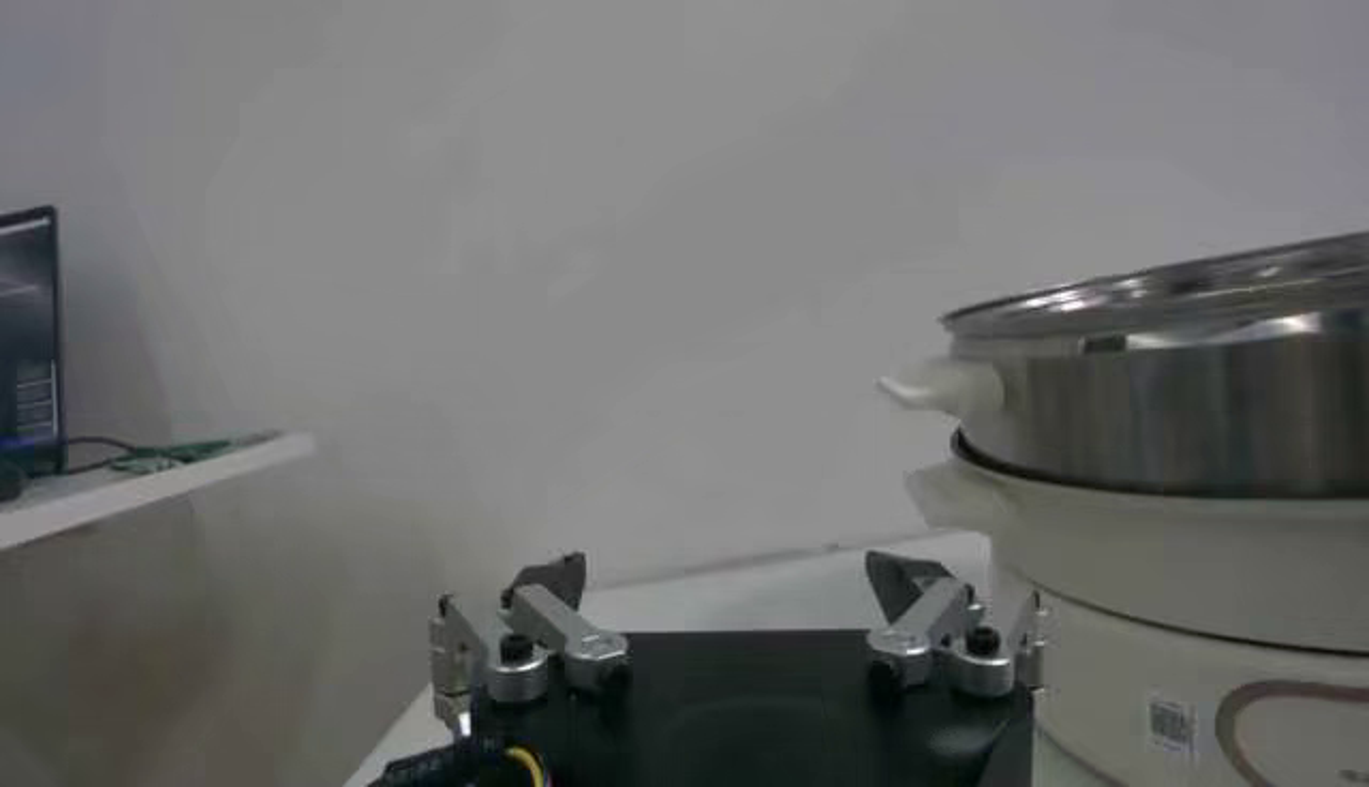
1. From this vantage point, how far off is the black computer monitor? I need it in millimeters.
~634 millimetres
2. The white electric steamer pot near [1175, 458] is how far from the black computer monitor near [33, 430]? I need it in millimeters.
~858 millimetres
